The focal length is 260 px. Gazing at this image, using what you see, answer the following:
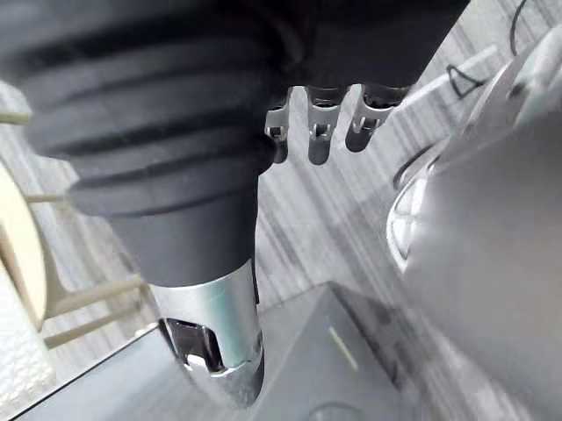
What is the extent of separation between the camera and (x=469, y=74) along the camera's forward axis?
518 mm

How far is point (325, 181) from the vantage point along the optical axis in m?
0.631

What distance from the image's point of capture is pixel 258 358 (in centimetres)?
8.1

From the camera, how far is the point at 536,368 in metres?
0.137

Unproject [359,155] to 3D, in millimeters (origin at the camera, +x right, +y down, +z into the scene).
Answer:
(193, -146, 597)

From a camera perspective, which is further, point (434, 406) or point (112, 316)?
point (112, 316)

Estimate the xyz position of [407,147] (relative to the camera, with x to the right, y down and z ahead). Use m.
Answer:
(0.284, -0.154, 0.563)

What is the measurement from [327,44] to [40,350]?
475mm

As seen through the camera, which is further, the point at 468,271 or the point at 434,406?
the point at 434,406

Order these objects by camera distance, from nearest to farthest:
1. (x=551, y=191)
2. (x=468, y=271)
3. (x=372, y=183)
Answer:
(x=551, y=191), (x=468, y=271), (x=372, y=183)

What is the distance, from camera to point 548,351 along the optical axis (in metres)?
0.131

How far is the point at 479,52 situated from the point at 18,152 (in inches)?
57.96

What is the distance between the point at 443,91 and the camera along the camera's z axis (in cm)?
53.4

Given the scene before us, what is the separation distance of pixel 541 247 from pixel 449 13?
138 mm

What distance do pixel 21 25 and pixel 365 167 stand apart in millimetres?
615

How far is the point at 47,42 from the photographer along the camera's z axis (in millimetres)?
40

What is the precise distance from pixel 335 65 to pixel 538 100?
0.567 feet

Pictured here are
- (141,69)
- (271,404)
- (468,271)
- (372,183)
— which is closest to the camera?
(141,69)

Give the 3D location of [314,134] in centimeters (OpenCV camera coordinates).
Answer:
(2.6, -5.5, 17.1)

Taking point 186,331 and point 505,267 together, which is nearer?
point 186,331

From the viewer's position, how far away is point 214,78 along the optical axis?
0.170 feet

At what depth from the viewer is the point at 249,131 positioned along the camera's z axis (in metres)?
0.061

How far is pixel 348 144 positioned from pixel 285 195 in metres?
0.478
